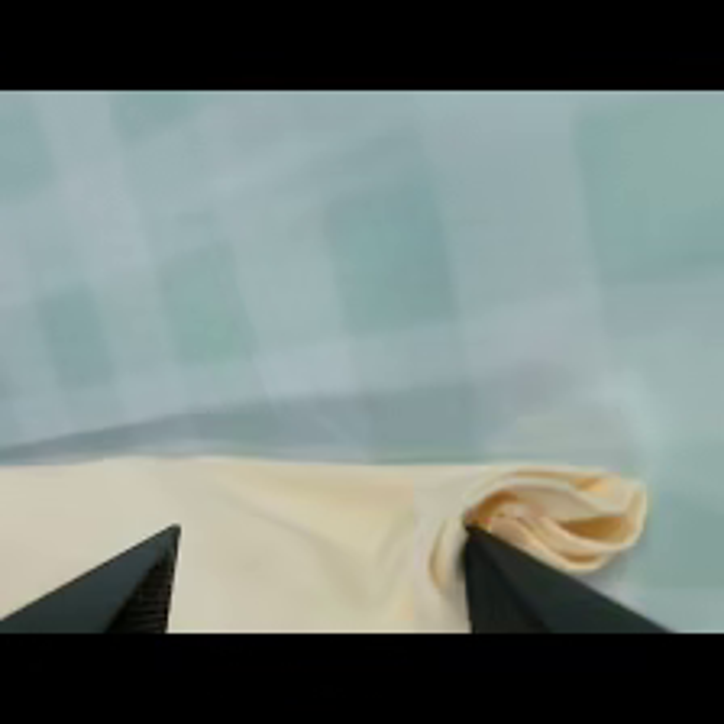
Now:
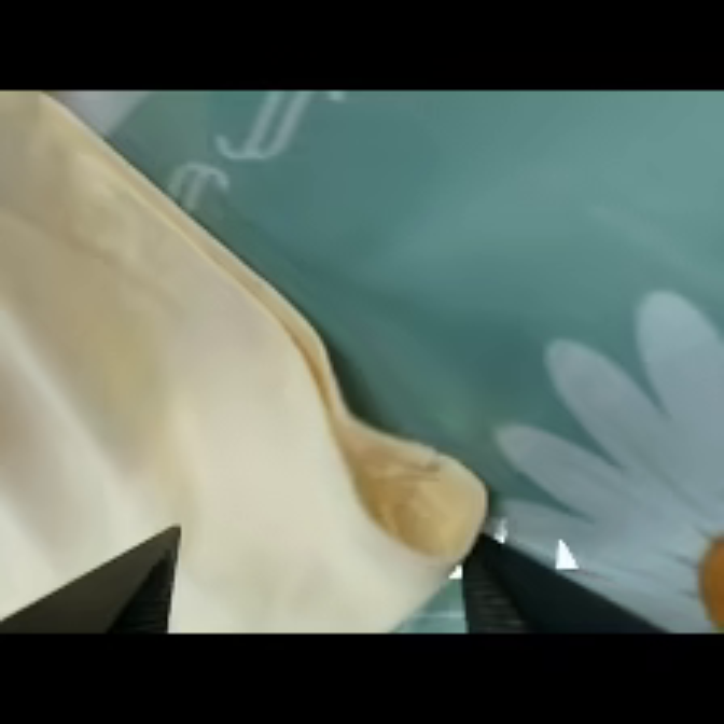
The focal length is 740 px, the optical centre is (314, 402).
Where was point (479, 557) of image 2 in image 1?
on the gripper
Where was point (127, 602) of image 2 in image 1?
on the gripper
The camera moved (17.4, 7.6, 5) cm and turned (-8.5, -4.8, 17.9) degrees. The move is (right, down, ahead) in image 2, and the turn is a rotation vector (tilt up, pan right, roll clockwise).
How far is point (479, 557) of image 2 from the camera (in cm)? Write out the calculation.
Same point in image 1: it moves with the camera, so can't triangulate
Depth ~ 17.8 cm
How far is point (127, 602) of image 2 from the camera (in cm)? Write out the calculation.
Same point in image 1: it moves with the camera, so can't triangulate
Depth ~ 15.2 cm
